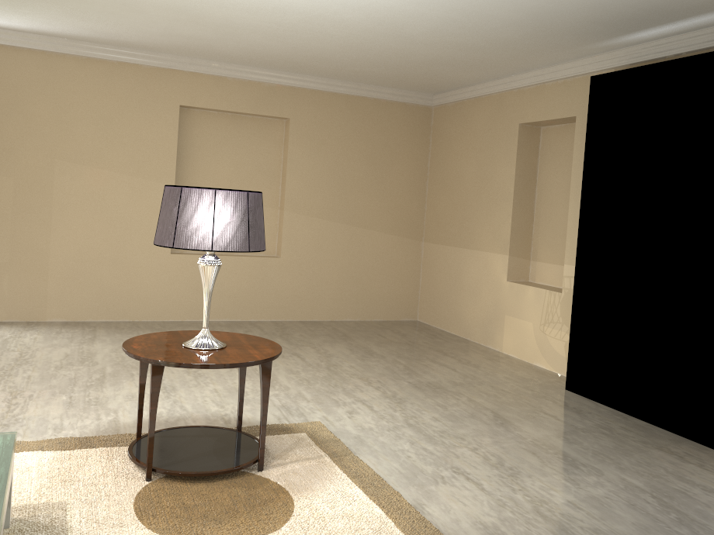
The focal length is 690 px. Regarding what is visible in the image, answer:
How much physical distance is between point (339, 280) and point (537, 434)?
11.1ft

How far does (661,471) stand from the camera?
332 cm

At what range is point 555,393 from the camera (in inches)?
183

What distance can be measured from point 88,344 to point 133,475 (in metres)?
2.54

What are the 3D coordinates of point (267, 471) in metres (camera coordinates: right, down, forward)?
(-0.38, 0.86, 2.95)

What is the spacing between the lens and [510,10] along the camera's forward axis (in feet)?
13.0

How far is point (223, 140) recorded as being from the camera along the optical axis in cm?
639

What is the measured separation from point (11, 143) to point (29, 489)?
3829 mm

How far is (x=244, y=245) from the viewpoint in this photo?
281cm

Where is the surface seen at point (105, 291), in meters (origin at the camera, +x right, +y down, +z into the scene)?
(-2.19, 0.21, 5.99)

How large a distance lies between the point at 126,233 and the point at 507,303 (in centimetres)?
335

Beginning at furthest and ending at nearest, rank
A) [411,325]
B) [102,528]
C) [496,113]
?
1. [411,325]
2. [496,113]
3. [102,528]

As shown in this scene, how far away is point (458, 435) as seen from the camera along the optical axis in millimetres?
3642

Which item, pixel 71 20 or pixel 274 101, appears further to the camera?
pixel 274 101

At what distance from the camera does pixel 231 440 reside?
3.17 m

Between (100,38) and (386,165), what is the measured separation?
2.90 m

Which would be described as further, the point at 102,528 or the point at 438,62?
the point at 438,62

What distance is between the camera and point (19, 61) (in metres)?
5.51

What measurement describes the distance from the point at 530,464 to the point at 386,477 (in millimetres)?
748

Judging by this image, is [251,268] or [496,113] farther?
[251,268]

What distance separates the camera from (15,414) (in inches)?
137

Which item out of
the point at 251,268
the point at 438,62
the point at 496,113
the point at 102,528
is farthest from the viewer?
the point at 251,268

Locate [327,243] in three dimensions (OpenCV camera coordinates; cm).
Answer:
(-29, -24, 676)
